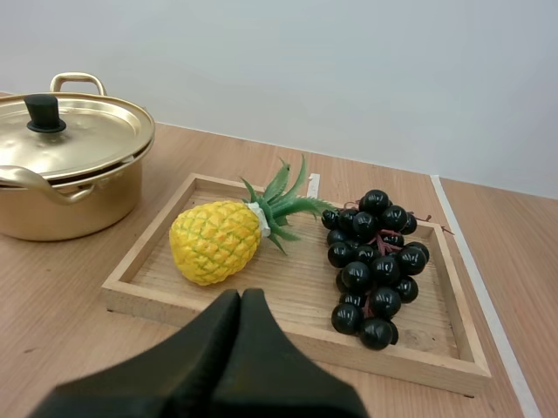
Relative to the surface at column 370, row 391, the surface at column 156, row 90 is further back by 247 millimetres.
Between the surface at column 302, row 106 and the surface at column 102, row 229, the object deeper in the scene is the surface at column 302, row 106.
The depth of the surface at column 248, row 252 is 248 millimetres.
